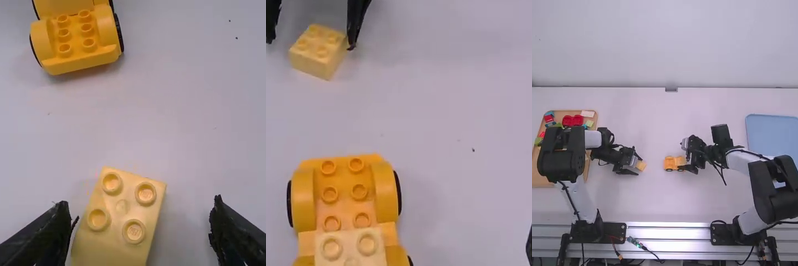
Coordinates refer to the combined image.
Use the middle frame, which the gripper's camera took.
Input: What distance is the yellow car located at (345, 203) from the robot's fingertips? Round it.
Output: 3 in
